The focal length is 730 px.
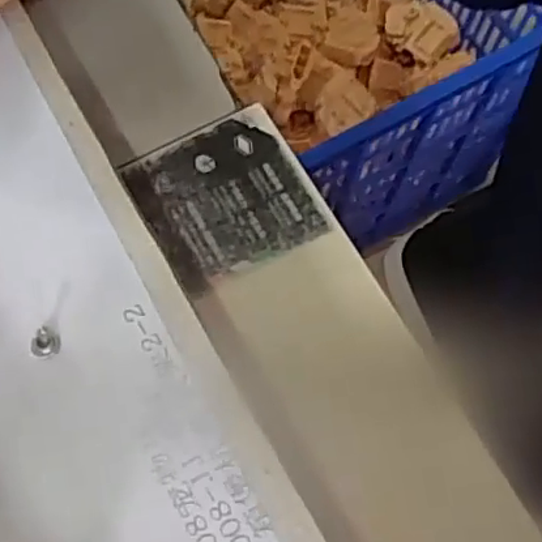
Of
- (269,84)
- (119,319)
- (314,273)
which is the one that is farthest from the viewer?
(269,84)

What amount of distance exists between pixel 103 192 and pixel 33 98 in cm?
4.3

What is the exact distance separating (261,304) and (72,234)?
0.318 feet

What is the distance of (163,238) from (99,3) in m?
0.113

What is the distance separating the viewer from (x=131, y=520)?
200mm

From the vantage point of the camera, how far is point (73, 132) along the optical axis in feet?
0.799

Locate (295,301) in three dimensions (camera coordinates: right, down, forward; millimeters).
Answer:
(10, 13, 304)

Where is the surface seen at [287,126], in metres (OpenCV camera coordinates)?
(0.020, -0.181, 0.933)

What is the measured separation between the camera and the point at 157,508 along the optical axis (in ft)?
0.662

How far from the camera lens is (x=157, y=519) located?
201mm

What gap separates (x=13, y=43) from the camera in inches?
9.98

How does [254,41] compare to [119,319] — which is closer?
[119,319]

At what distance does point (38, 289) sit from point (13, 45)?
0.091 meters

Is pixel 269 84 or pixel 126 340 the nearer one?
pixel 126 340

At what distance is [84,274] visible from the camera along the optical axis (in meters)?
0.226

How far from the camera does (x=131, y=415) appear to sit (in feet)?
0.693

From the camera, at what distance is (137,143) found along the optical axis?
0.325 meters

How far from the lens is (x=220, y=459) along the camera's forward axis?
208 millimetres

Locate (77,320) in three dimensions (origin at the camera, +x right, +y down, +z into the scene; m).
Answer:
(-0.060, 0.015, 0.221)

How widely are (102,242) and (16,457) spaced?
0.235 ft

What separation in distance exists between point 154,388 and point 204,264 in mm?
99

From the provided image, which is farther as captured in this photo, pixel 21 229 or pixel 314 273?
pixel 314 273

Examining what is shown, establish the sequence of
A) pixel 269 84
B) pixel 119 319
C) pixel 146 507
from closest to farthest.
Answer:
1. pixel 146 507
2. pixel 119 319
3. pixel 269 84
